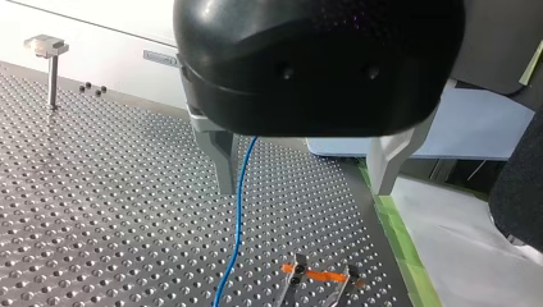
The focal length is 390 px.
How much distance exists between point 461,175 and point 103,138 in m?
1.146

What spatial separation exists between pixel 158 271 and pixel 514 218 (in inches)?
27.55

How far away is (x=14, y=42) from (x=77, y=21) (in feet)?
0.647

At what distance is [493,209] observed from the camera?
80.6 centimetres

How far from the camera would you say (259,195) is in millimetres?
570

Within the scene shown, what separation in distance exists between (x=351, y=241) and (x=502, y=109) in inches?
31.79

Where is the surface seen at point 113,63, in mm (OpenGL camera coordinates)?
(-480, 303, -1153)

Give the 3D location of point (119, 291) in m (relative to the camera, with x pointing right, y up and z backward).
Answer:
(-0.138, -0.111, -0.344)

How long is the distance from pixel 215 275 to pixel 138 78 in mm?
928

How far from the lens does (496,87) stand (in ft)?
3.896

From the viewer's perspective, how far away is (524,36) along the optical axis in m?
1.116

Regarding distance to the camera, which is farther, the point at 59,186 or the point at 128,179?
the point at 128,179

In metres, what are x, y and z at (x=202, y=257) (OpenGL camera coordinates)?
(-0.078, -0.099, -0.417)

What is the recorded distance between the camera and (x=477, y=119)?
98.7cm

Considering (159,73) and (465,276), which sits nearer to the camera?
(465,276)

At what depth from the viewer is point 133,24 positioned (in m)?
1.107

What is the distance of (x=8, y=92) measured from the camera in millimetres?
635

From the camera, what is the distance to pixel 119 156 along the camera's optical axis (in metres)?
0.557

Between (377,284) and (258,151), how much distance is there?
339 mm

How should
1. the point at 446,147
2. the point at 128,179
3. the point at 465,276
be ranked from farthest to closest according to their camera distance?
the point at 446,147 > the point at 465,276 > the point at 128,179

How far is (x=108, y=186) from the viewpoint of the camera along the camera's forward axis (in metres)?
0.483

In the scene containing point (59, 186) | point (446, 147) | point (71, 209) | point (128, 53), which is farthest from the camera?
point (128, 53)
